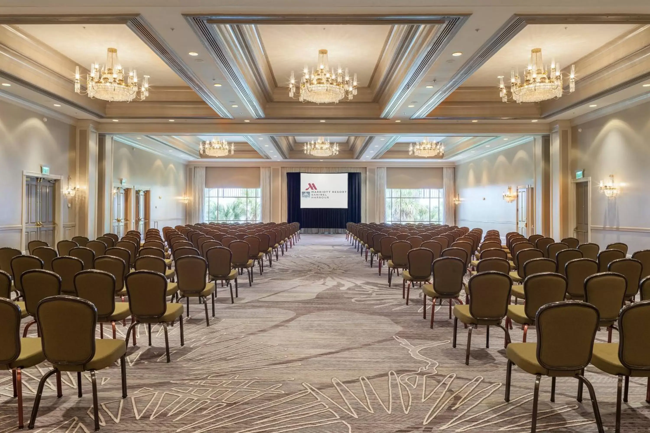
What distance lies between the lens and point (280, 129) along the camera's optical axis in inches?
515

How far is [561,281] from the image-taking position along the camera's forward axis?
3721 mm

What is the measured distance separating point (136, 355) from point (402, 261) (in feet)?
16.6

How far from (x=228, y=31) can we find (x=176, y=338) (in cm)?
505

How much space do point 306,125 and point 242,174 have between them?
38.7 feet

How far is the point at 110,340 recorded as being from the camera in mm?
3287

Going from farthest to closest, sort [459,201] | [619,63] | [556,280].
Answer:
1. [459,201]
2. [619,63]
3. [556,280]

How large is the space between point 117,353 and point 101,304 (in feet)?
3.56

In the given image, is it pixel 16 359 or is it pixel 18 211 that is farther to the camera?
pixel 18 211

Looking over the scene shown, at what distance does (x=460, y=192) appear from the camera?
2273 cm

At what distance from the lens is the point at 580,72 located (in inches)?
384

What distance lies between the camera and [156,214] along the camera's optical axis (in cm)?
1853

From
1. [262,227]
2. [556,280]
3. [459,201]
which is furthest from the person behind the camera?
[459,201]

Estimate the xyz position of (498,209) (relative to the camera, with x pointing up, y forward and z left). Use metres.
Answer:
(0.27, 17.53, -7.04)

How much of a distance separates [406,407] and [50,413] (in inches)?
98.5

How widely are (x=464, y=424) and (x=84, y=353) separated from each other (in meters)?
2.56

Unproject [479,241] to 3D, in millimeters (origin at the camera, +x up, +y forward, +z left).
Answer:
(-618, 10586, -3786)

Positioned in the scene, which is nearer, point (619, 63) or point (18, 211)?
point (619, 63)

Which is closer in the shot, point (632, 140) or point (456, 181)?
point (632, 140)

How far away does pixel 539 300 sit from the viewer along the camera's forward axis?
3771mm

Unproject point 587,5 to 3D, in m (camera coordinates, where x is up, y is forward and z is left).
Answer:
(2.66, 5.45, -3.31)

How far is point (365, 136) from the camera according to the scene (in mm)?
14500

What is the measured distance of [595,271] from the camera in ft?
16.0
